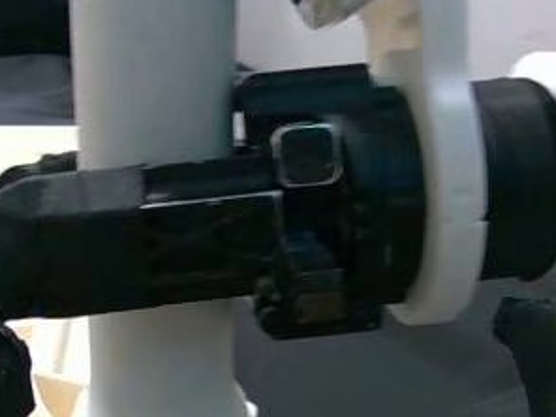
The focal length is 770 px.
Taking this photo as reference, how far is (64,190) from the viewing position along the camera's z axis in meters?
0.145

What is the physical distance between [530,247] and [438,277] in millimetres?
27

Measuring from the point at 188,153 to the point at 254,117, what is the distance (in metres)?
0.016

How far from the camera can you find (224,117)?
0.545 ft

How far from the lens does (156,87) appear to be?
0.157 metres

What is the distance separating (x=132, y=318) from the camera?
0.570 feet

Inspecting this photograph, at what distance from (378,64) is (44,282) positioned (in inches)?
3.24

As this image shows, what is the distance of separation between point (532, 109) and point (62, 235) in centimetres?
10.2

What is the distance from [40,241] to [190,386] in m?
0.064

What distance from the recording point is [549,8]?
1.762 ft

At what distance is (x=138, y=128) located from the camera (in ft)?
0.522

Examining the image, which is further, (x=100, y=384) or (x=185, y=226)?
(x=100, y=384)

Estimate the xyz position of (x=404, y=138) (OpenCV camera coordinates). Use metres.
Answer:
(0.025, -0.014, 0.157)

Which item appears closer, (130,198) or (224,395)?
(130,198)

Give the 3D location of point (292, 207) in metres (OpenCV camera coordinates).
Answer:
(0.003, 0.000, 0.151)

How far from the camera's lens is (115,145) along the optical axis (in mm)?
161

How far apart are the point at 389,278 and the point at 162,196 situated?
5.0 cm

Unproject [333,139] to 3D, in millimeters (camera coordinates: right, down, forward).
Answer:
(10, -13, 151)

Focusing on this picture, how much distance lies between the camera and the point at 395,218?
0.155 m

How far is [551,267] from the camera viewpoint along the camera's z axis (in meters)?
0.183
